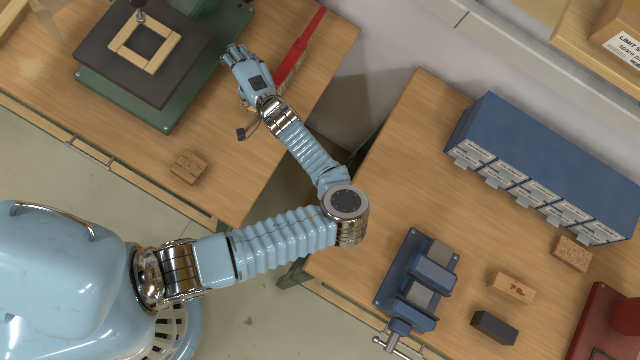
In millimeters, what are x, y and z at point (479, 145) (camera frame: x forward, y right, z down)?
(1512, 423, -91)

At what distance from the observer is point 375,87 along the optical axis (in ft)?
6.387

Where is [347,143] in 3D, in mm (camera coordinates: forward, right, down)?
(2469, 119, -158)

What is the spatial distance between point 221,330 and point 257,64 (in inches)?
50.13

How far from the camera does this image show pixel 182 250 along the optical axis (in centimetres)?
94.9

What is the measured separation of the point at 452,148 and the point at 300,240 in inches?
29.13

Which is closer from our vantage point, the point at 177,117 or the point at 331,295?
the point at 177,117

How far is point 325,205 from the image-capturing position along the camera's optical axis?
1046 millimetres

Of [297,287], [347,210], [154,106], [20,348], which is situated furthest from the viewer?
[297,287]

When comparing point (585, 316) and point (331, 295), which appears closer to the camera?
point (585, 316)

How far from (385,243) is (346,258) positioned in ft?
0.386

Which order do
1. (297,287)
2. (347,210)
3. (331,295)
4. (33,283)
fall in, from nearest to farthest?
(33,283)
(347,210)
(331,295)
(297,287)

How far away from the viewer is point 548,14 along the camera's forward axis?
1.249m

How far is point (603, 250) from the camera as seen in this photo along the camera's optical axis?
168.1 centimetres

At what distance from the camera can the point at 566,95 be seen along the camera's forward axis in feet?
4.692

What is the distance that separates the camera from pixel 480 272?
62.33 inches

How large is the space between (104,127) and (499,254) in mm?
1123

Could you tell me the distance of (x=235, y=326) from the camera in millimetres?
2258

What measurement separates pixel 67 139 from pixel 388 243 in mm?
1272

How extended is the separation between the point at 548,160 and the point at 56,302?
1.282m

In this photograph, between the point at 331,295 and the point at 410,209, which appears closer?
the point at 410,209

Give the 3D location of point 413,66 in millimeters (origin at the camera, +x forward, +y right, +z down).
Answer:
(1728, 283, -344)

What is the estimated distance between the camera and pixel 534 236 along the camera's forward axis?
164.5 cm
